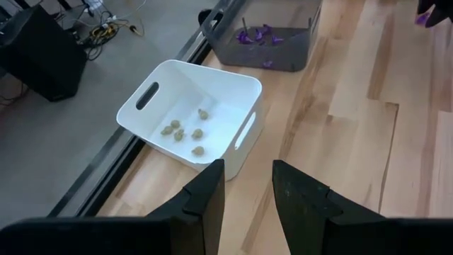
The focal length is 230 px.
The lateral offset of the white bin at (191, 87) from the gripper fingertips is 7.8 centimeters left.
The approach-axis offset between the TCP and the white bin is 31.5 centimeters.
